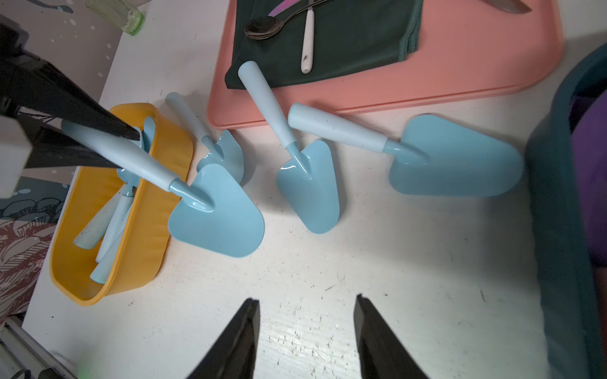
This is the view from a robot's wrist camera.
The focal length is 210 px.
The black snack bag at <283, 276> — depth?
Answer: black snack bag not visible
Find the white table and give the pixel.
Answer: <394, 262>
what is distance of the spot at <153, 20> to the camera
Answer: 48.3 cm
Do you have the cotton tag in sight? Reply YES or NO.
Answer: NO
